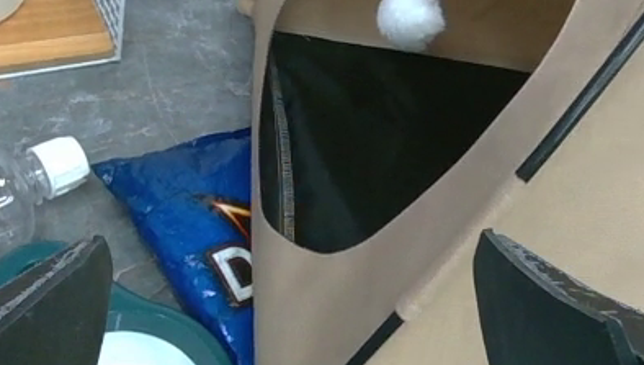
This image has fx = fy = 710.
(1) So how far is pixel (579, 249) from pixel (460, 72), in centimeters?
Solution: Somewhere around 21.0cm.
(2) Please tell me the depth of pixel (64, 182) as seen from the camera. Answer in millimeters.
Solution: Estimated at 406mm.
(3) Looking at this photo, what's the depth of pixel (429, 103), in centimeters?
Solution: 48.0cm or so.
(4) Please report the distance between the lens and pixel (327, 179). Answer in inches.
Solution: I'd estimate 17.0in.
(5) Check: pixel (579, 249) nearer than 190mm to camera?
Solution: no
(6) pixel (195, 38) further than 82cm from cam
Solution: no
